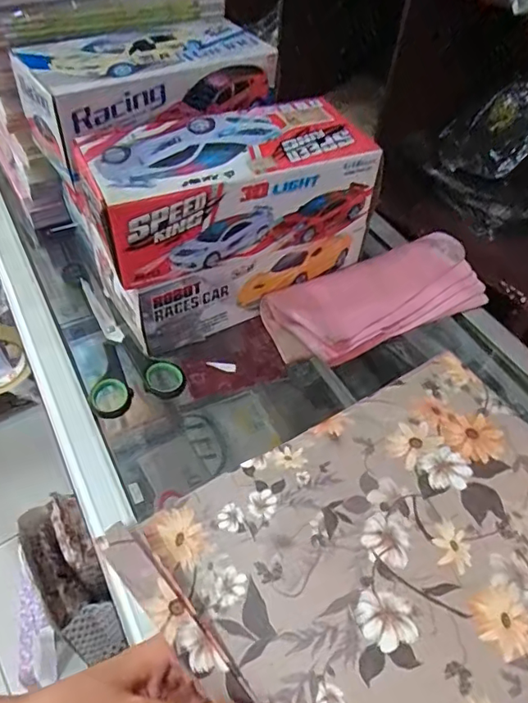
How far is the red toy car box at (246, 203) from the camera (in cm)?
42.2
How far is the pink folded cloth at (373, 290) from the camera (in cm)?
47.2
